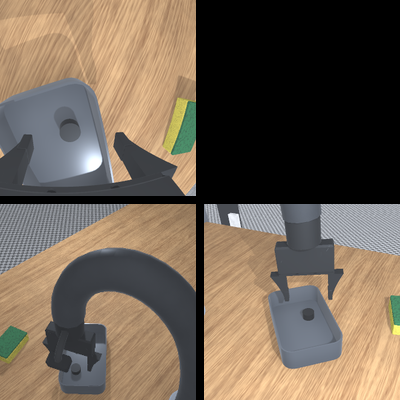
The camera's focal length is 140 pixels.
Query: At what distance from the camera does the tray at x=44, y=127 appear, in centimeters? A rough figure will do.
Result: The range from the camera to the tray at x=44, y=127 is 16 centimetres.
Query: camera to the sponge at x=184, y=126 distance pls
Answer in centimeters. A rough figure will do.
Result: Along the camera's viewing axis, the sponge at x=184, y=126 is 19 centimetres out.
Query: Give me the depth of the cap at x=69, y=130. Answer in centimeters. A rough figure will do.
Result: The cap at x=69, y=130 lies at roughly 16 centimetres from the camera.
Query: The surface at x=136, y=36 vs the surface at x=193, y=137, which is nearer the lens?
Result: Measured from the camera, the closer of the surface at x=136, y=36 and the surface at x=193, y=137 is the surface at x=136, y=36.
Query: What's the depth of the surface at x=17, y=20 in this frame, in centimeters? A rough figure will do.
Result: From the viewpoint of this photo, the surface at x=17, y=20 is 13 centimetres away.
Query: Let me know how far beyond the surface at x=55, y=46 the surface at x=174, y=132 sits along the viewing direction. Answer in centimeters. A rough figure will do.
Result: The front-to-back separation from the surface at x=55, y=46 back to the surface at x=174, y=132 is 6 centimetres.
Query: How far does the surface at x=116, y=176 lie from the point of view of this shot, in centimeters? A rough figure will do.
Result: In this image, the depth of the surface at x=116, y=176 is roughly 22 centimetres.
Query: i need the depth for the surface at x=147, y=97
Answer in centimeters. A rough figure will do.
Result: Relative to the camera, the surface at x=147, y=97 sits at a depth of 20 centimetres.
